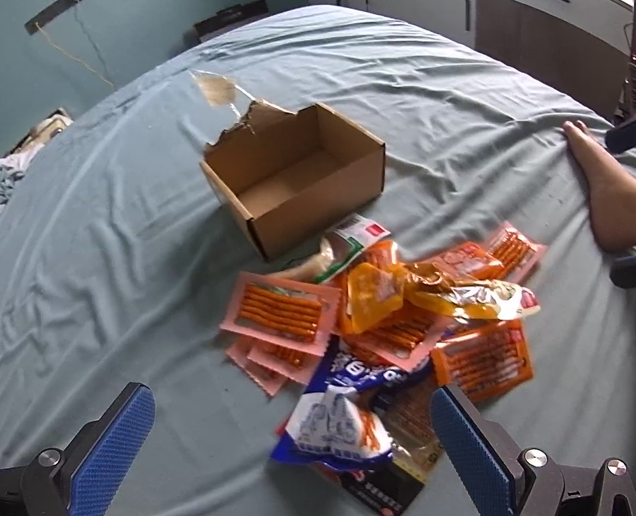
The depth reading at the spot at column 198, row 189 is 0.48 meters.
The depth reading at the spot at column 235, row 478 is 0.25 meters.
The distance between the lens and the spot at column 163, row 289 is 0.38 meters.
